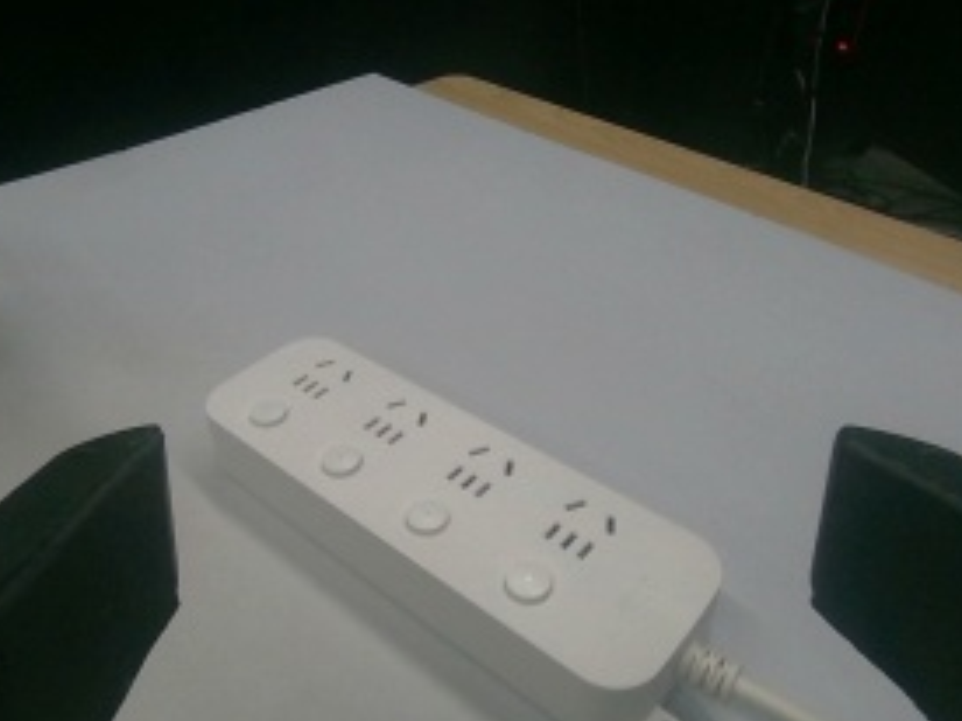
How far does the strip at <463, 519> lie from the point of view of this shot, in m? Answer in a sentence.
From where the picture was taken, the strip at <463, 519> is about 0.256 m away.
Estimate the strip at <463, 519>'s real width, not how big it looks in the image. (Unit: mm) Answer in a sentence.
The real-world width of the strip at <463, 519> is close to 74 mm.
